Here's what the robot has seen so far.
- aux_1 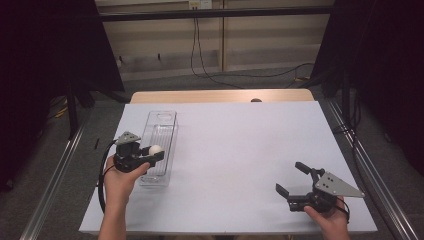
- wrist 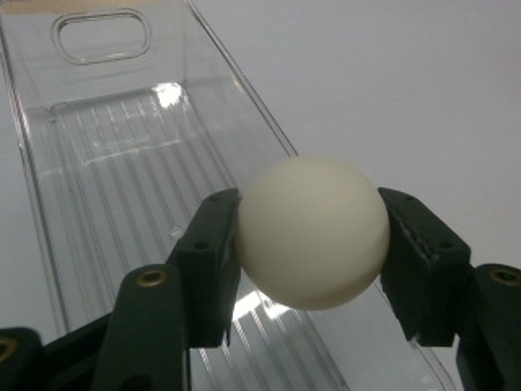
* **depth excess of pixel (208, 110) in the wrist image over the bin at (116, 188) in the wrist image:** 4.7 centimetres.
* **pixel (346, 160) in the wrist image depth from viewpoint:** 25.4 centimetres.
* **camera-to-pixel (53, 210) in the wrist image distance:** 20.1 centimetres.
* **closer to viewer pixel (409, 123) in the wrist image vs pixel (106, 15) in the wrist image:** Pixel (106, 15) in the wrist image.
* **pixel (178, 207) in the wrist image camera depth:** 21.3 centimetres.
